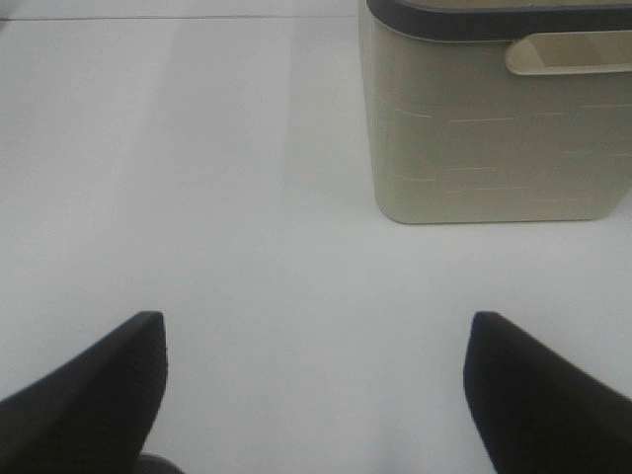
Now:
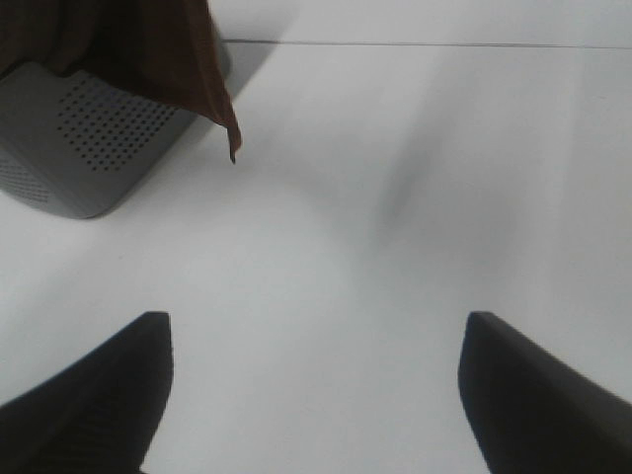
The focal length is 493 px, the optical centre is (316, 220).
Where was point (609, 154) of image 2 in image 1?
[324, 95]
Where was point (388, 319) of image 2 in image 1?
[160, 234]
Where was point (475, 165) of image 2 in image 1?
[225, 110]
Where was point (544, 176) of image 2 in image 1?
[279, 114]
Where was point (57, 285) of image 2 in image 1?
out of view
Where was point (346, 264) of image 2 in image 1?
[115, 198]
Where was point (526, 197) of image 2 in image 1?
[267, 129]
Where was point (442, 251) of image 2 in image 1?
[203, 176]
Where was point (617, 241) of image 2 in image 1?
[333, 151]
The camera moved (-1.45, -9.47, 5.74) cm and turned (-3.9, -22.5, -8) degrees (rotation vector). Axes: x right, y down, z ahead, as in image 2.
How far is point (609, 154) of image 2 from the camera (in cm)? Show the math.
Match in image 1: (324, 95)
Lens distortion: small
Corrected for the turn = (324, 95) rotated by (3.9, 22.5, 8) degrees = (555, 61)
Shift in y = 61 − 154 = -93 px
Pixels from centre = 61 − 220 = -159 px
Depth = (focal length × move down − pixels from centre × move ahead) / shift = (493 × (-9.47) − (-159) × 5.74) / (-93) = (-4668.71 − (-912.66)) / (-93) = -3756.05 / (-93) = 40.4 cm
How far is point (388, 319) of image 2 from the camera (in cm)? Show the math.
Match in image 1: (160, 234)
Lens distortion: small
Corrected for the turn = (160, 234) rotated by (3.9, 22.5, 8) degrees = (360, 193)
Shift in y = 193 − 319 = -126 px
Pixels from centre = 193 − 220 = -27 px
Depth = (focal length × move down − pixels from centre × move ahead) / shift = (493 × (-9.47) − (-27) × 5.74) / (-126) = (-4668.71 − (-154.98)) / (-126) = -4513.73 / (-126) = 35.8 cm
